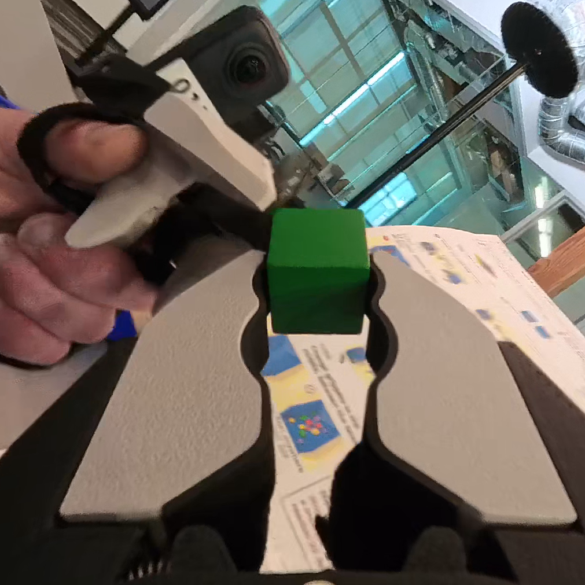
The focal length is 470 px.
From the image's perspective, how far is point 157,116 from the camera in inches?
5.74

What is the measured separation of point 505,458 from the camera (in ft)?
0.226

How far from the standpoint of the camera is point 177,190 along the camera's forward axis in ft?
0.499

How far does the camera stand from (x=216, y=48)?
0.775 feet

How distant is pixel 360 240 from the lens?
0.397 ft

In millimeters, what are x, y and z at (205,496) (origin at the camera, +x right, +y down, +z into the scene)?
(-12, 29, 67)

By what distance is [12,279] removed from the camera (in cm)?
18.0

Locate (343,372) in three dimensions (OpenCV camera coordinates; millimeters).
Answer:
(38, 57, 333)

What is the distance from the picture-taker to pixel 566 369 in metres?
0.405

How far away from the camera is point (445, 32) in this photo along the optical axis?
15.228 feet

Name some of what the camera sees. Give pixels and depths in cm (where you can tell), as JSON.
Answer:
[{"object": "green cube", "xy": [317, 273], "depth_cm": 11.5}, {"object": "printed sheet", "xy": [517, 333]}]

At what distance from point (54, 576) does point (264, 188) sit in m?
0.097
